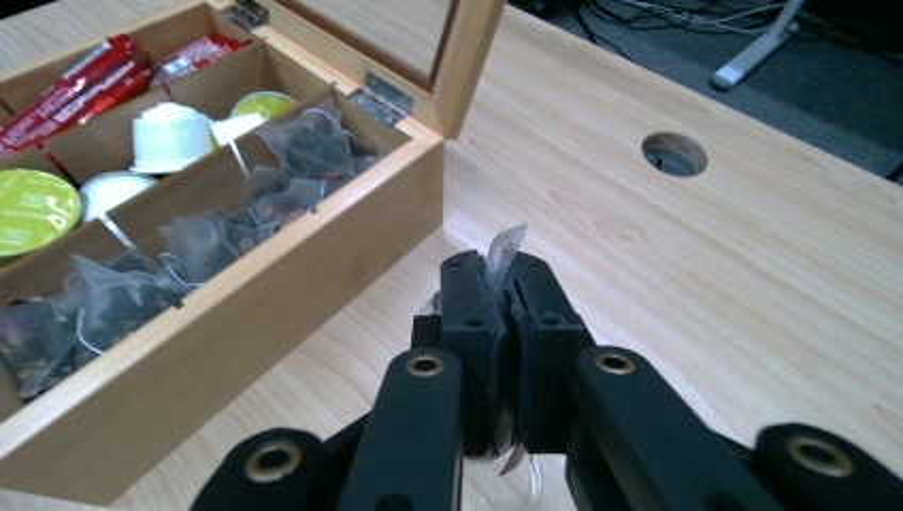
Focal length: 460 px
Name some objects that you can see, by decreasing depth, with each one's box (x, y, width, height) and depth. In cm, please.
1. red sachet: [151, 34, 92, 53]; 31.7 cm
2. wooden box: [0, 0, 505, 505]; 25.8 cm

